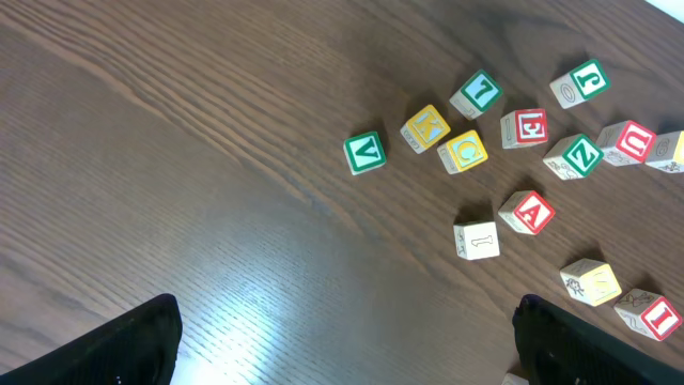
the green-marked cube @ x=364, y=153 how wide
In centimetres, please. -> Approximately 3.3 centimetres.
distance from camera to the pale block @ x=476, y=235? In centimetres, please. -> I'd estimate 30.5 centimetres.
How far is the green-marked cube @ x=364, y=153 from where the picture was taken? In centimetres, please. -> Roughly 30.5 centimetres from the viewpoint.
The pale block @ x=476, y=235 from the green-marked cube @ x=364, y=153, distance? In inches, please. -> roughly 4.8 inches
